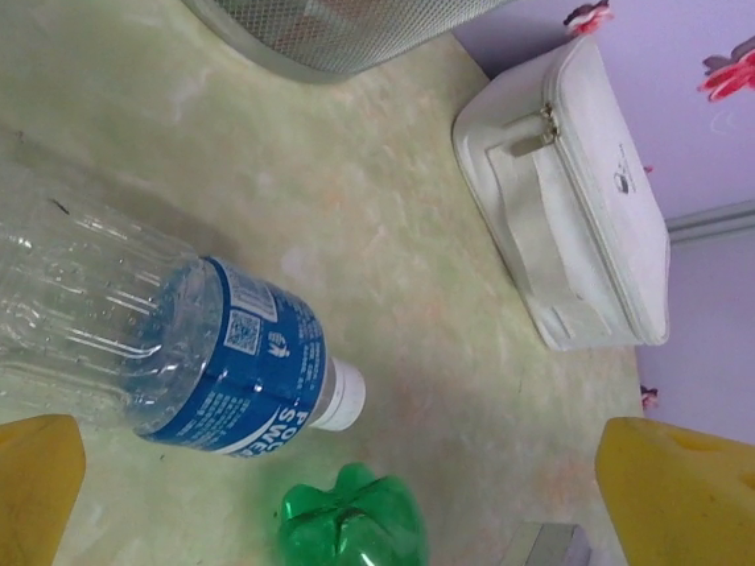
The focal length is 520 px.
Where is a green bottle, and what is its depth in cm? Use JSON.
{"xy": [363, 523], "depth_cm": 20.2}
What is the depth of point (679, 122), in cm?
61.0
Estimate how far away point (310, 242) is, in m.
0.284
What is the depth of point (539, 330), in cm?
47.6
